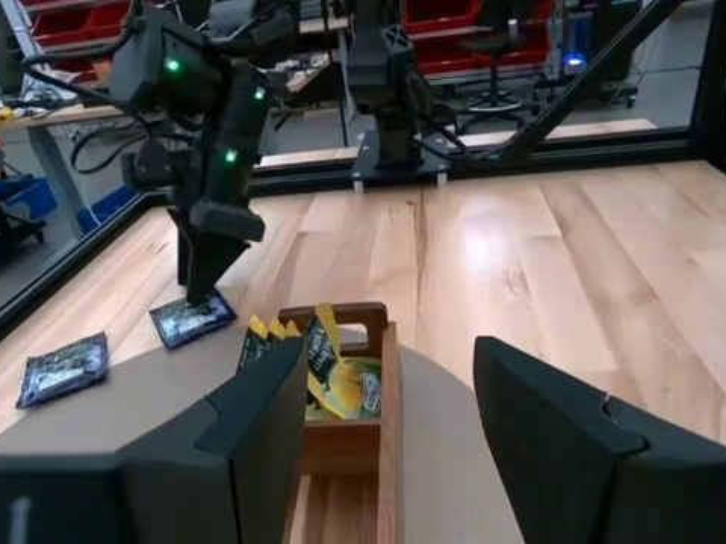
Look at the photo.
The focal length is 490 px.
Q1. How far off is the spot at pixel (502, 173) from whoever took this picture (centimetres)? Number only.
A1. 61.6

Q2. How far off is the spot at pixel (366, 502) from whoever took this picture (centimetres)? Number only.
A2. 25.5

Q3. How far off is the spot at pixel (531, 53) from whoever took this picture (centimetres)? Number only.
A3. 332.5

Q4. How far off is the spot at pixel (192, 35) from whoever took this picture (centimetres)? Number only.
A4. 37.7

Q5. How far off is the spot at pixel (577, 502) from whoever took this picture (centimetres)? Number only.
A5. 6.8

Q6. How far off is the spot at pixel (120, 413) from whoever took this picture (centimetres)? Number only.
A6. 33.9

